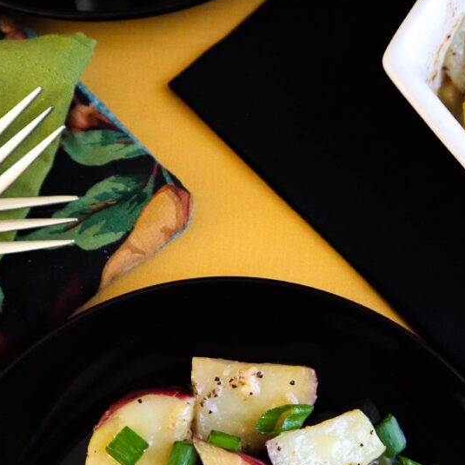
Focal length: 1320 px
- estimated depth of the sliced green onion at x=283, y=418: 0.465 meters
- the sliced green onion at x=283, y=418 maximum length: 0.021 meters
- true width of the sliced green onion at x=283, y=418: 0.009 meters
